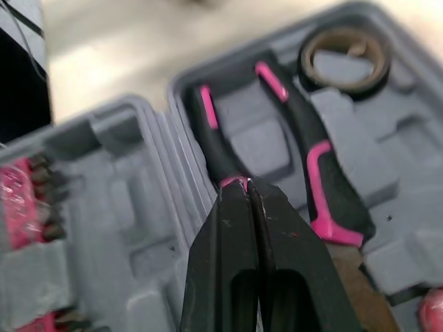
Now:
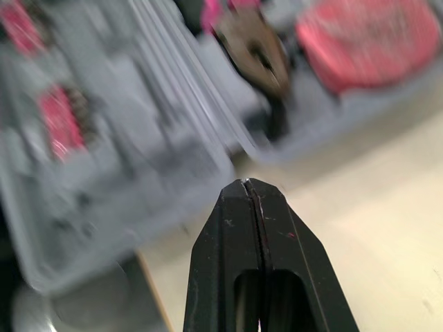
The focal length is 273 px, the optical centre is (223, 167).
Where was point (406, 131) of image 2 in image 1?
out of view
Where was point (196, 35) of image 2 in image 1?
hidden
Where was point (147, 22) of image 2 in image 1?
[182, 228]
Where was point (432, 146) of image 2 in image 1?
out of view
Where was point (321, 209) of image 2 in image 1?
out of view
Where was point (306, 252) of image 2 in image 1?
on the gripper
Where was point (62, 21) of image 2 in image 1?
[70, 171]
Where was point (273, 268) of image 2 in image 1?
on the gripper
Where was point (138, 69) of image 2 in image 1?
[162, 301]
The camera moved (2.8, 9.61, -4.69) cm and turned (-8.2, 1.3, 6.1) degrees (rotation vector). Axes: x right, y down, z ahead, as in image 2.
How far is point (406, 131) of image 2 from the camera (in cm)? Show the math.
Same point in image 1: out of view, so can't triangulate
Depth ≈ 13.2 cm
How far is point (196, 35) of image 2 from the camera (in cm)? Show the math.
Same point in image 1: hidden, so can't triangulate
Depth ≈ 15.9 cm
